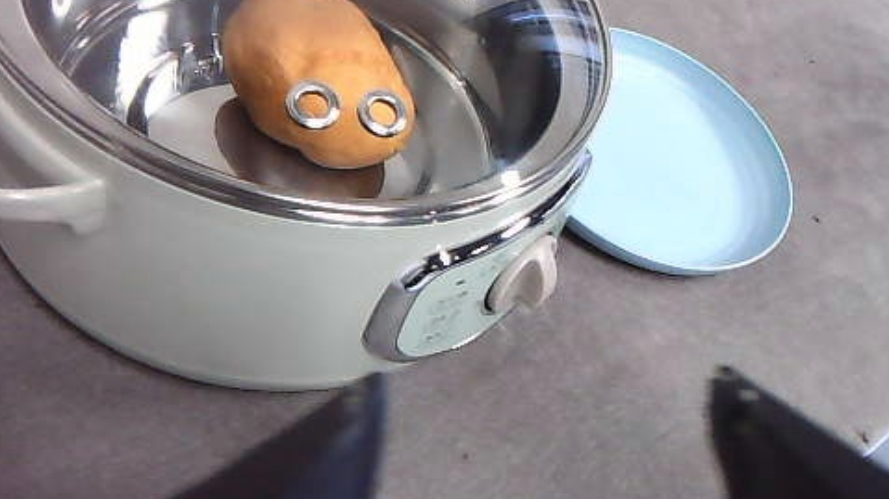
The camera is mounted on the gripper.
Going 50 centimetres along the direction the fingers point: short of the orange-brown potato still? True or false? False.
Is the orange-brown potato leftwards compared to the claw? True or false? True.
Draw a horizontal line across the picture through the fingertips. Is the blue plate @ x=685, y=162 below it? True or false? False.
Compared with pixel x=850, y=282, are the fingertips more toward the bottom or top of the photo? Bottom.
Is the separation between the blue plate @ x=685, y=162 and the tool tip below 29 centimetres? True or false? False.
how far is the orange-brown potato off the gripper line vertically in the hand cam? Up 1.0 centimetres.
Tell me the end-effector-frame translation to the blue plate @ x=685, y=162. Right 9.0 centimetres; down 8.4 centimetres; forward 42.5 centimetres.
